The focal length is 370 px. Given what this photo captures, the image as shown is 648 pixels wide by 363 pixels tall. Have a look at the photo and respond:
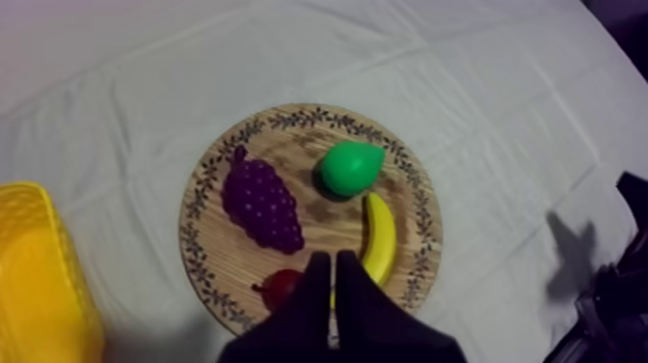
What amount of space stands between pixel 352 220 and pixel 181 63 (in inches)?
13.36

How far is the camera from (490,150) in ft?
1.798

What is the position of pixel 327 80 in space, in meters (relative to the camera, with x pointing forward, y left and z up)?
(0.539, -0.005, 0.154)

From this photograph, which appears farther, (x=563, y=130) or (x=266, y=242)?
(x=563, y=130)

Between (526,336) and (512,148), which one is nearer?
(526,336)

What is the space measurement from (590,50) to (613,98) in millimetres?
151

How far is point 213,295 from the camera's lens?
395mm

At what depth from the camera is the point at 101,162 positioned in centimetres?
43.4

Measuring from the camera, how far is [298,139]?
19.24 inches

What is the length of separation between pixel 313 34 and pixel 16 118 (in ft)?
1.652

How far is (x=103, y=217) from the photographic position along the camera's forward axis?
41.0 cm

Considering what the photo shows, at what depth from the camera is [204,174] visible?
0.447 metres

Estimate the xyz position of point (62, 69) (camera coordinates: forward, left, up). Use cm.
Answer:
(47.1, 42.1, 18.4)

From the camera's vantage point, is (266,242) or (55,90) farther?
(55,90)

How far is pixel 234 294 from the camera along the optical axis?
402 mm

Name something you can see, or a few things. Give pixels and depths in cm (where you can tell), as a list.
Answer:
- small red fruit [283,287]
- grapes [261,207]: 40.4 cm

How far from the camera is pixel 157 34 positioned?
0.522m

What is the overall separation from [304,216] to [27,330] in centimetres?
40.0
